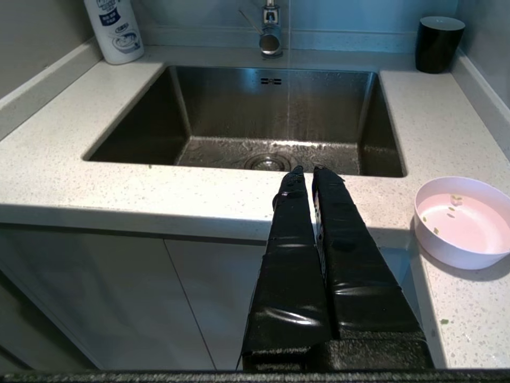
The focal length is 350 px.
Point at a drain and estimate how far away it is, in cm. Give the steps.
Location: (268, 161)
Edges: (246, 160), (289, 163)
Apparent size = √((289 − 246)² + (163 − 160)²) = 43 px
True size ≈ 10.9 cm
Depth = focal length × true size ÷ apparent size = 350 × 10.9 ÷ 43 = 88.7 cm
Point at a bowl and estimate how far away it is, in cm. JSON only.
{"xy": [468, 218], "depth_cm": 41.8}
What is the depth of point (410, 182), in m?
0.491
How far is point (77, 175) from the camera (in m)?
0.501
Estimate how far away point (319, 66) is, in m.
0.800
